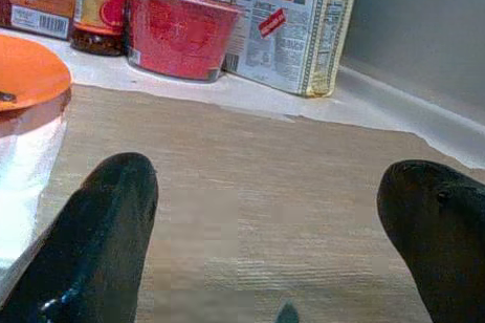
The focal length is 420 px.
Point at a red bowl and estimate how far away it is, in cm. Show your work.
Location: (178, 34)
Endpoints: (126, 24), (226, 45)
Size in pixels = √((226 − 126)² + (45 − 24)²) = 102 px
Actual size ≈ 11.1 cm
Distance from the camera = focal length × actual size / size in pixels = 420 × 11.1 / 102 = 45.7 cm
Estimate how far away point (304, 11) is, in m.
0.48
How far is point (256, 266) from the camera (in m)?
0.17
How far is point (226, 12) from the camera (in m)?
0.44
